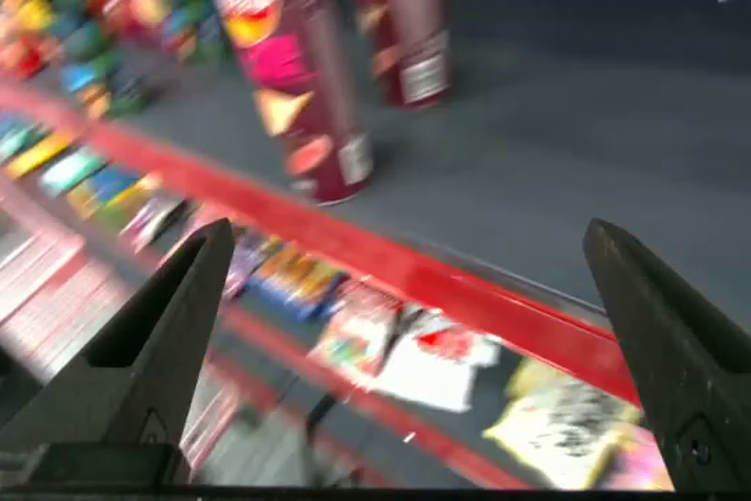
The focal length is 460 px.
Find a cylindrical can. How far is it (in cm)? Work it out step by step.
Position in the image: (402, 25)
Endpoints: (374, 54), (446, 50)
Span in the image = √((446 − 374)² + (54 − 50)²) = 72 px
Real span ≈ 6.2 cm
Distance = focal length × real span ÷ span in the image = 460 × 6.2 ÷ 72 = 39.6 cm
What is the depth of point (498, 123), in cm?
38.8
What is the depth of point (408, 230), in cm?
32.3
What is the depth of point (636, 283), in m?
0.099
